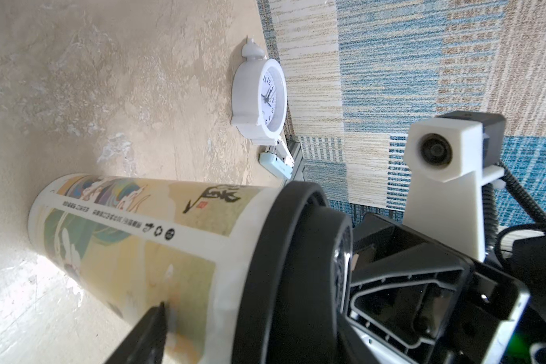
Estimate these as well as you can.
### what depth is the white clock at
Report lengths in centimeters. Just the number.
34.9

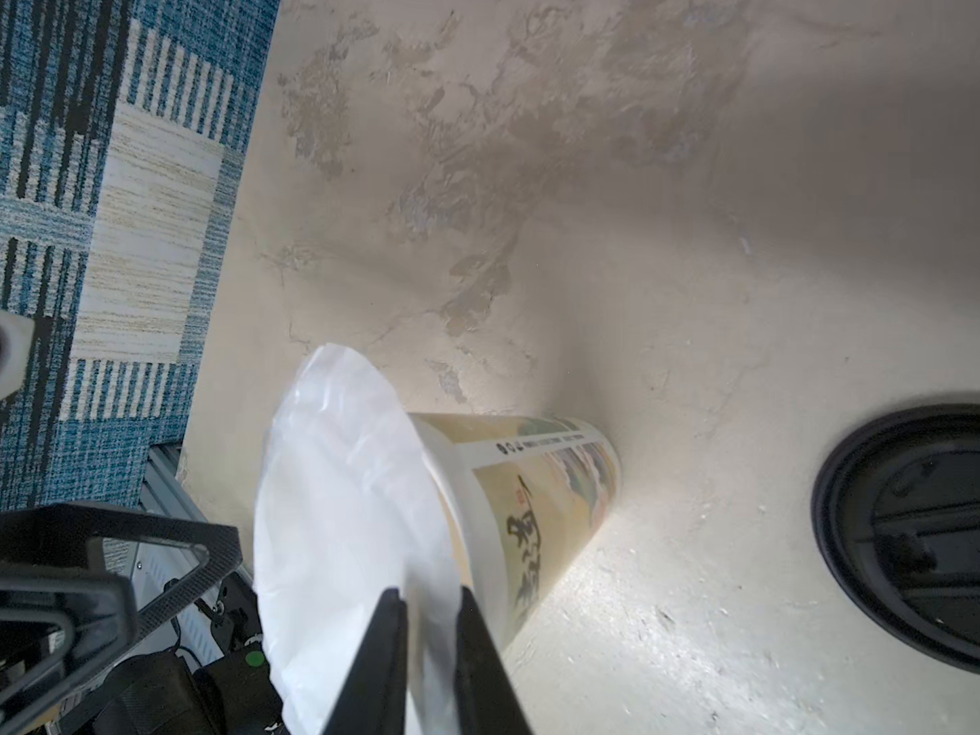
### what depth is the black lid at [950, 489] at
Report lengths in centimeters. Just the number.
16.5

